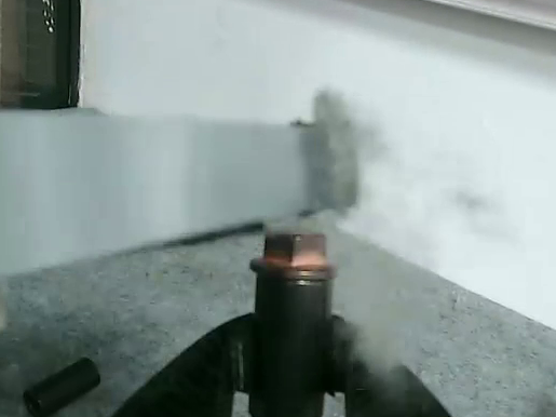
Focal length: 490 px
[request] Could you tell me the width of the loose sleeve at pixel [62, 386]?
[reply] 0.017 m
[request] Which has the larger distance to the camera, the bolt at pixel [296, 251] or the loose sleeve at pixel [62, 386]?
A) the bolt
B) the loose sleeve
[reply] B) the loose sleeve
